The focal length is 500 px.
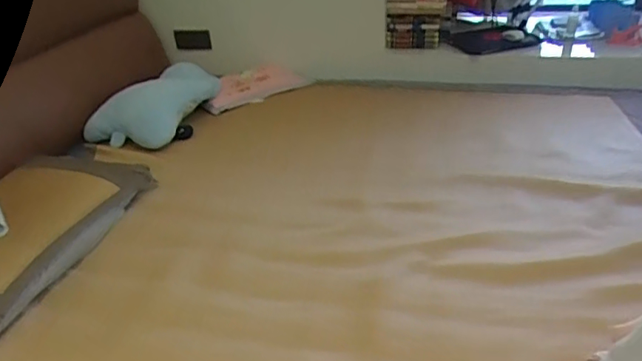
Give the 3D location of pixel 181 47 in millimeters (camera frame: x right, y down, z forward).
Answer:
(-622, -593, 2252)

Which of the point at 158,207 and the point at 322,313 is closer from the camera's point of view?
the point at 322,313

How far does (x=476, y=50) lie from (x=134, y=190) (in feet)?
5.137

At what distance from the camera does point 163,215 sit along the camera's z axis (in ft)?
4.420

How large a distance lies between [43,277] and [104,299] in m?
0.143

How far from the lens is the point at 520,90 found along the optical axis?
212.7 centimetres

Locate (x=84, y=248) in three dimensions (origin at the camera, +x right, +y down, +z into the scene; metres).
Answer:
(-0.568, 0.164, 1.212)

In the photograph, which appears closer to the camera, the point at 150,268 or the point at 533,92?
the point at 150,268

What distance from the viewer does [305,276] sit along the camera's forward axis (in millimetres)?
1123

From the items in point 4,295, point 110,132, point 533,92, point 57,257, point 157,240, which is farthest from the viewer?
point 533,92

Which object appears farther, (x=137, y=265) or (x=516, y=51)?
(x=516, y=51)

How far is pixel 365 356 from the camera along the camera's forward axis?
0.940 meters

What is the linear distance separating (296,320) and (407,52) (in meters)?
1.562

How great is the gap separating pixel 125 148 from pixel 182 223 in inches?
20.31

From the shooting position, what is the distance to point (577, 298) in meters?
1.026

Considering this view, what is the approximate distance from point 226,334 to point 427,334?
383 millimetres

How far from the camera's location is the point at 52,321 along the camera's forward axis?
1.068m

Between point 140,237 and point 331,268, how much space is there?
51.0 centimetres

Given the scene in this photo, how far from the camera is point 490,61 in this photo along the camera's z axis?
7.395ft

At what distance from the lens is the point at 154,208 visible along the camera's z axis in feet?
4.519

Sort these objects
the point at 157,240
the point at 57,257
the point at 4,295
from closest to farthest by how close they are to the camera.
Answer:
the point at 4,295, the point at 57,257, the point at 157,240

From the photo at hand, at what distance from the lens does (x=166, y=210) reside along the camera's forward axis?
1367mm

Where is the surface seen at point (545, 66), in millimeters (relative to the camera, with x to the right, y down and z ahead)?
(980, -496, 2202)
